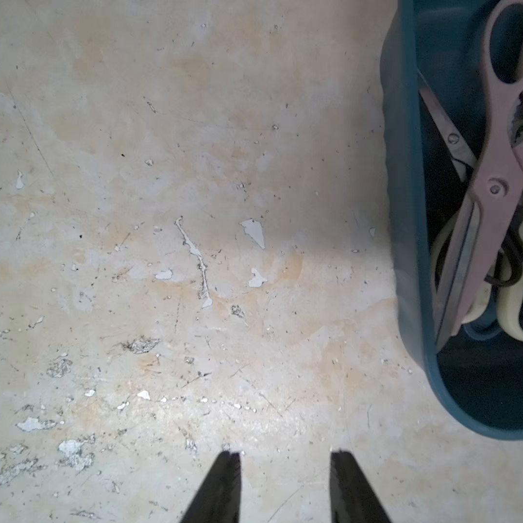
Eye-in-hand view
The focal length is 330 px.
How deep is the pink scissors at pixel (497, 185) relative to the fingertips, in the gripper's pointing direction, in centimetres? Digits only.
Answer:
11.7
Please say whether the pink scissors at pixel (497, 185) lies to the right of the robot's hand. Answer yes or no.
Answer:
Yes.
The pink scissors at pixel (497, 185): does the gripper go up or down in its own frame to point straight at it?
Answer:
up
